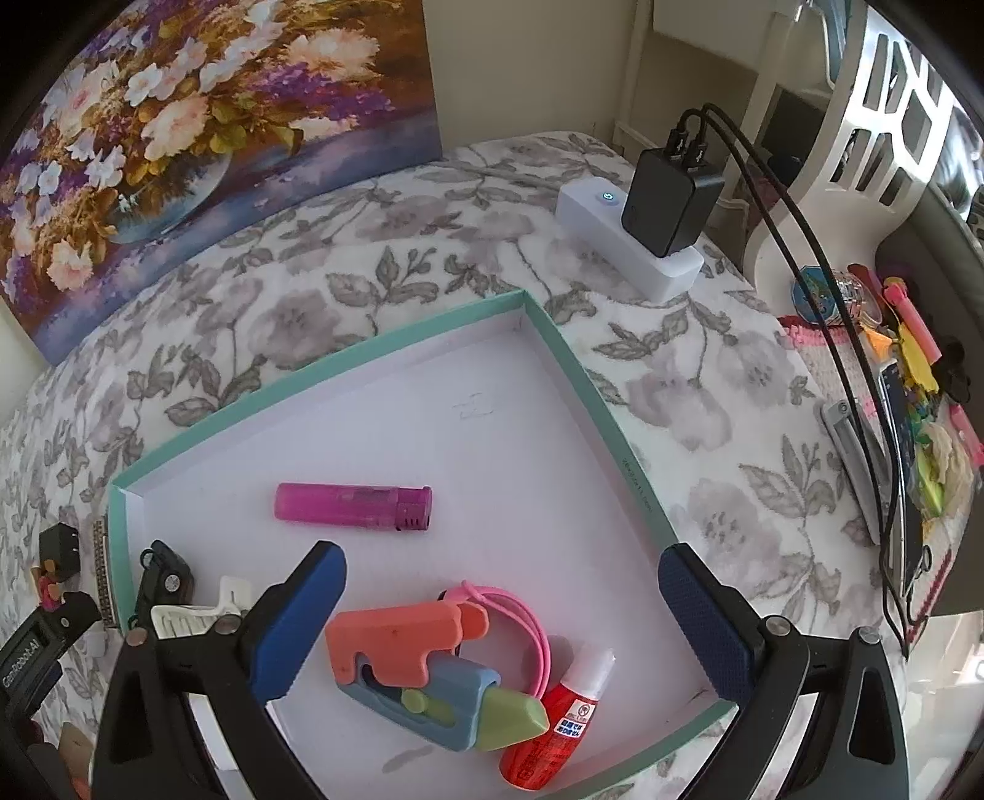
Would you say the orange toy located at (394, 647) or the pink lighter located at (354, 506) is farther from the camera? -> the pink lighter
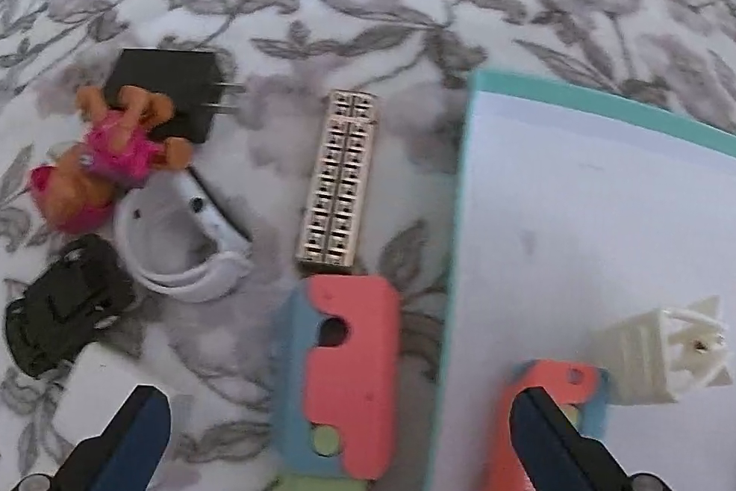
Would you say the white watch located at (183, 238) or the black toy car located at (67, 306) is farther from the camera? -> the white watch
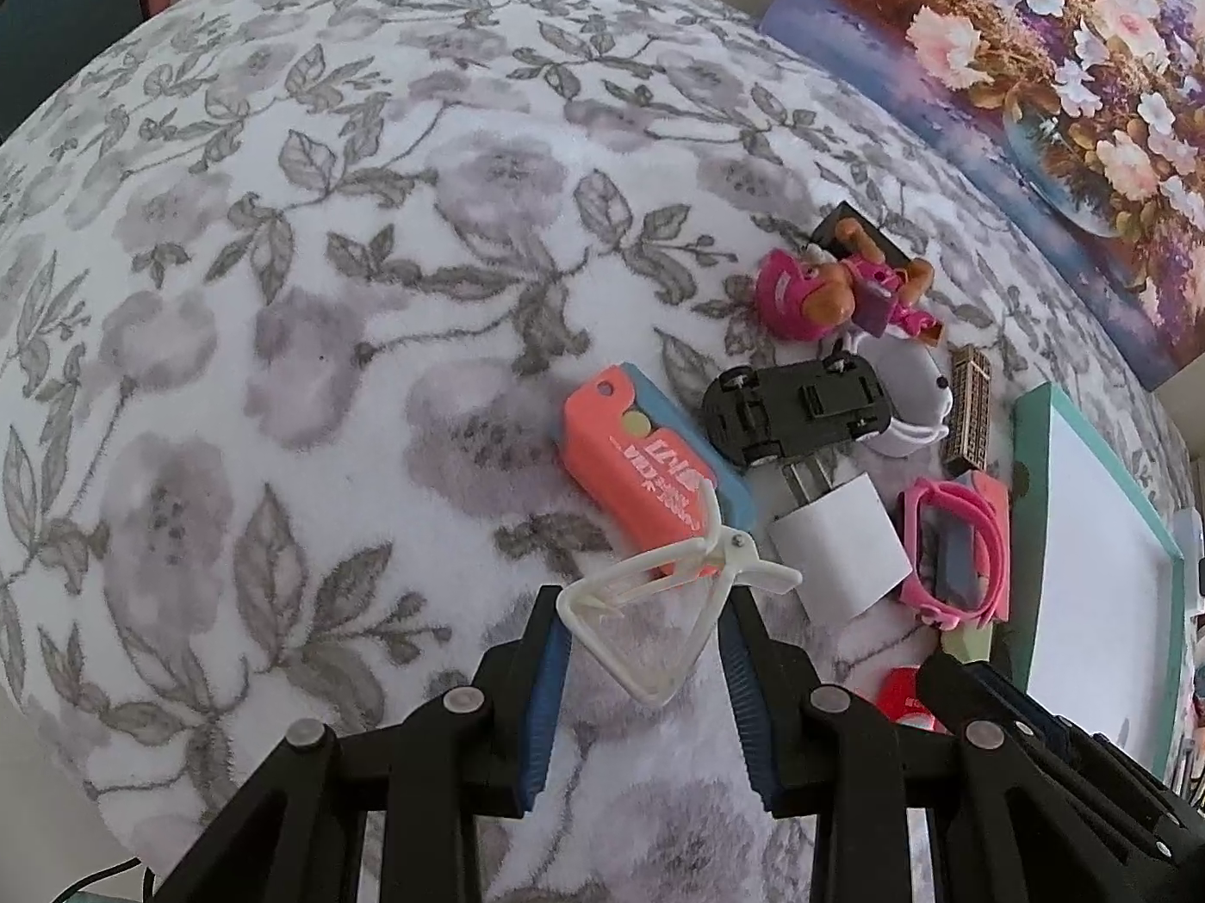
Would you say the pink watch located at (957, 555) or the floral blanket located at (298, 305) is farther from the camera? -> the pink watch
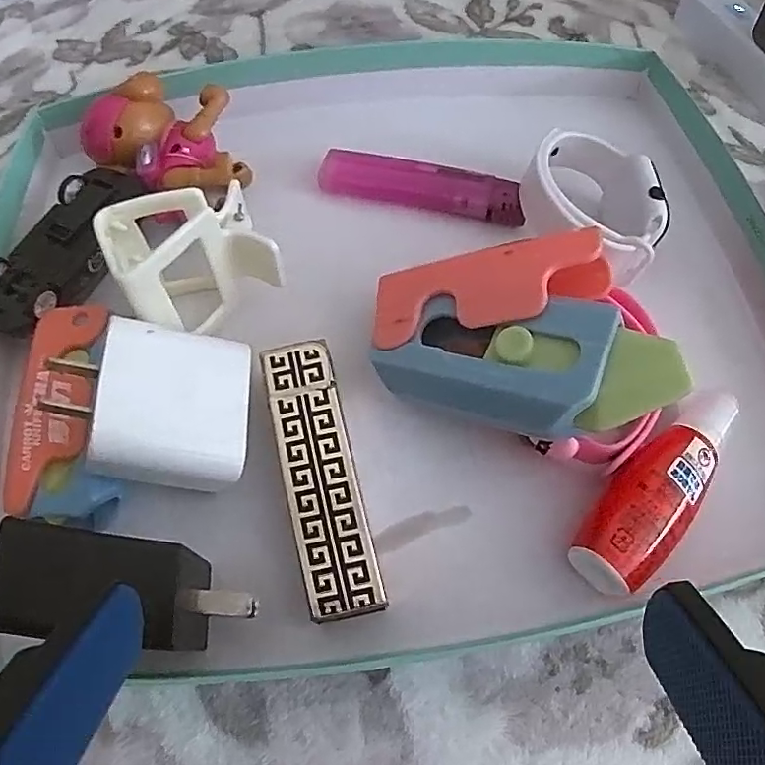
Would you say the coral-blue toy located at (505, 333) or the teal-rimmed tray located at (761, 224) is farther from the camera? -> the teal-rimmed tray
